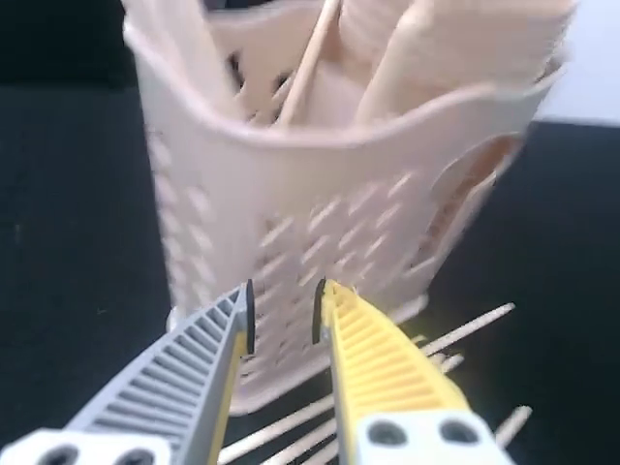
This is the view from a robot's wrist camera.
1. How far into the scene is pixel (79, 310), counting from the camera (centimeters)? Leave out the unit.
24.2
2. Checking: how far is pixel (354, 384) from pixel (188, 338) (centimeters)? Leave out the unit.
3.9
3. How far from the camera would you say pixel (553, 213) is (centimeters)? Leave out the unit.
38.9
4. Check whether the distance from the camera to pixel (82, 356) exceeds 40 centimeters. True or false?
False
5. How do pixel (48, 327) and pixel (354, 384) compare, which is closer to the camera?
pixel (354, 384)
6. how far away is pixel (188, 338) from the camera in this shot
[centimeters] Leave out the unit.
10.1
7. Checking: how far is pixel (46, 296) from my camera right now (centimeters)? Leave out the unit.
24.5
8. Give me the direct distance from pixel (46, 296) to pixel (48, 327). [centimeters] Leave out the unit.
2.1
